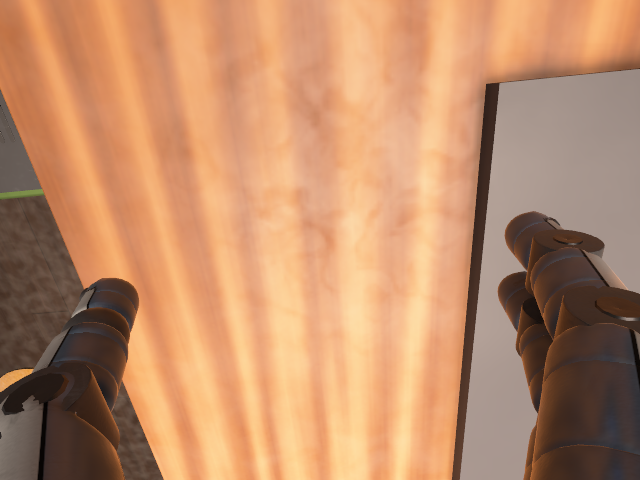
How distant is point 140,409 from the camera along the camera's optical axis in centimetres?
33.2

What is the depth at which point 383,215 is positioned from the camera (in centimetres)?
25.6

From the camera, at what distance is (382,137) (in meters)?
0.234

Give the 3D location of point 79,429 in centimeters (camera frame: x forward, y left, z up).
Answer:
(6.5, 4.5, -3.6)

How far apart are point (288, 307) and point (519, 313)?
0.200m

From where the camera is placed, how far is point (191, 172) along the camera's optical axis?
0.243 m

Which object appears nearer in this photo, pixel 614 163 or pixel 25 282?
pixel 614 163

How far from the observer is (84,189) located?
0.247 meters

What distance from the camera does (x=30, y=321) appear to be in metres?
1.206

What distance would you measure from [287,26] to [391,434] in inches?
14.29

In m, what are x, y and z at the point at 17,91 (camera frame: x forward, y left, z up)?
(0.222, 0.193, 0.095)

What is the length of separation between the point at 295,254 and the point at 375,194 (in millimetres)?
76

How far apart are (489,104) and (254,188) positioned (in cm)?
16.4

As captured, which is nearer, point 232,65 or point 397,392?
point 232,65

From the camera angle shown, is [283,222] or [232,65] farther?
[283,222]

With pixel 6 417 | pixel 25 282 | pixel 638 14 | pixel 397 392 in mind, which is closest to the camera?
pixel 6 417

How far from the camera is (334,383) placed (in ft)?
1.051

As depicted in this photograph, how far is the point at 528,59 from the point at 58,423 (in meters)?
0.276

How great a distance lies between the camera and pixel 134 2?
0.203 m

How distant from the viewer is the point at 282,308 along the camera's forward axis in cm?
28.8

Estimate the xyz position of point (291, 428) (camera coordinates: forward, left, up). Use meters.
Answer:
(0.343, 0.028, -0.186)

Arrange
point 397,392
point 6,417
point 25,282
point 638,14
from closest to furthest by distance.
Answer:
1. point 6,417
2. point 638,14
3. point 397,392
4. point 25,282

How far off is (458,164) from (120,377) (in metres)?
0.229
